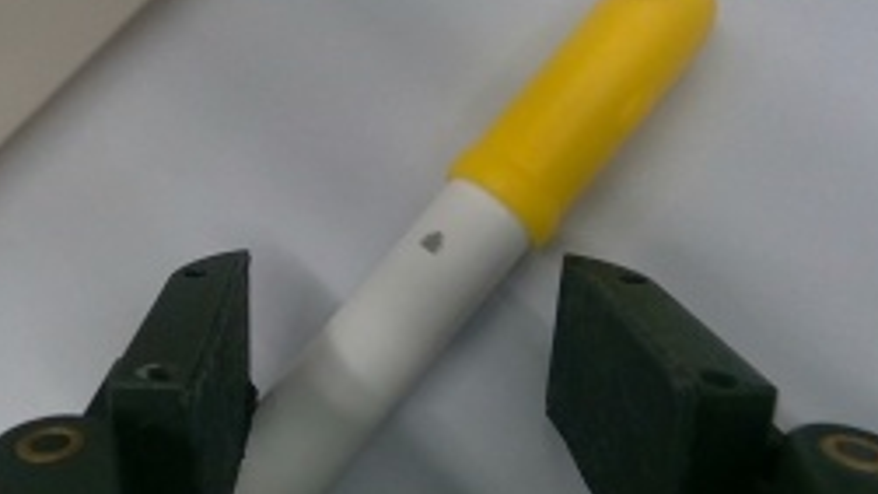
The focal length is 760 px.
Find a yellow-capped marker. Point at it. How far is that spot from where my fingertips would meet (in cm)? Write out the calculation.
Where the fingertips would meet: pixel (388, 300), depth ≈ 11.2 cm
Yellow-capped marker: pixel (543, 152), depth ≈ 10.7 cm
Forward = object depth - fingertip depth = 10.7 - 11.2 = -0.5 cm
Right of the fingertips ≈ 2.1 cm
Down from the fingertips ≈ -2.1 cm
Straight-line distance = √(forward² + right² + down²) = √((-0.5)² + 2.1² + (-2.1)²) = 3.0 cm
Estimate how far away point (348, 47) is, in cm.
13.0
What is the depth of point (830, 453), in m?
0.06
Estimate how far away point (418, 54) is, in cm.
12.8
